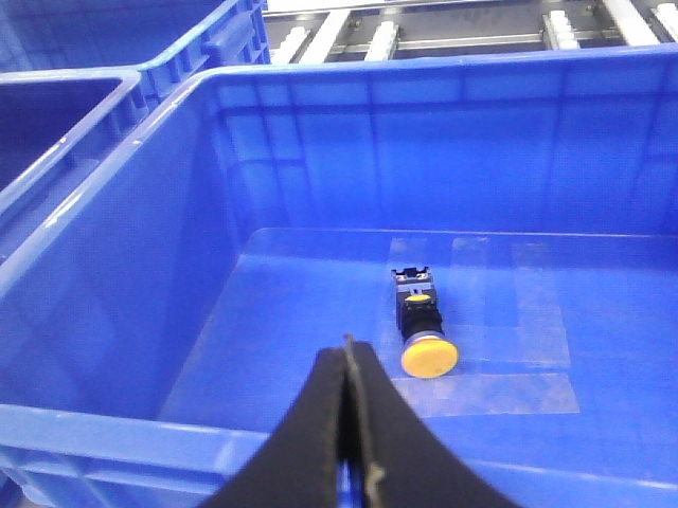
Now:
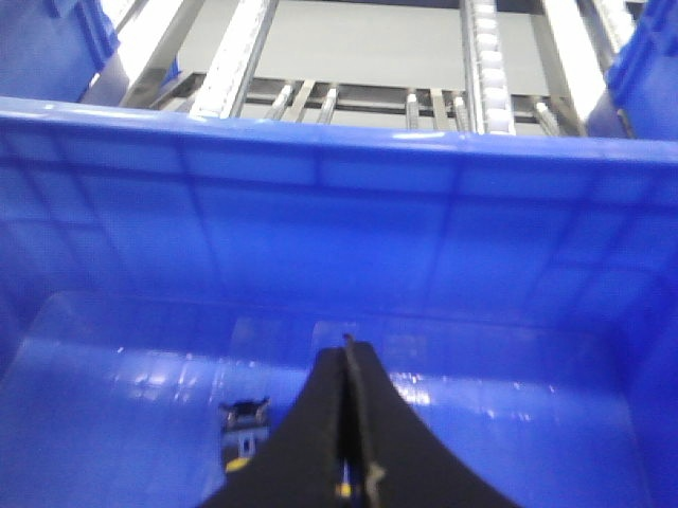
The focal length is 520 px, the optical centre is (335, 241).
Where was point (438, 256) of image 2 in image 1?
[552, 160]
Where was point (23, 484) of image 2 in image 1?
[252, 333]
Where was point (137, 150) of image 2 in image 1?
[340, 88]
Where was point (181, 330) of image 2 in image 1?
[351, 247]
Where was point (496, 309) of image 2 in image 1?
[604, 214]
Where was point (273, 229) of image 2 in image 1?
[426, 147]
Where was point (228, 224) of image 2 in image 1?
[393, 146]
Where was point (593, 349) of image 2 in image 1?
out of view
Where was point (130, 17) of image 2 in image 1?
hidden
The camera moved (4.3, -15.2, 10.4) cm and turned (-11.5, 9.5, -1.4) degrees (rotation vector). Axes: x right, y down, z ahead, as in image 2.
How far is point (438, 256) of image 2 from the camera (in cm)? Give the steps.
Match in image 1: (552, 160)
Lens distortion: small
Without the rotation = (552, 160) rotated by (11.5, -9.5, 1.4) degrees = (468, 60)
Parallax in y = 60 - 256 = -196 px
Pixels from centre = 60 - 241 = -181 px
Depth = (focal length × move down - pixels from centre × move ahead) / parallax = (520 × (-15.2) - (-181) × 10.4) / (-196) = (-7904 - (-1882.4)) / (-196) = -6021.6 / (-196) = 30.7 cm
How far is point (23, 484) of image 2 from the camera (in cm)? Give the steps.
Match in image 1: (252, 333)
Lens distortion: small
Without the rotation = (252, 333) rotated by (11.5, -9.5, 1.4) degrees = (161, 226)
Parallax in y = 226 - 484 = -258 px
Pixels from centre = 226 - 241 = -15 px
Depth = (focal length × move down - pixels from centre × move ahead) / parallax = (520 × (-15.2) - (-15) × 10.4) / (-258) = (-7904 - (-156)) / (-258) = -7748 / (-258) = 30.0 cm
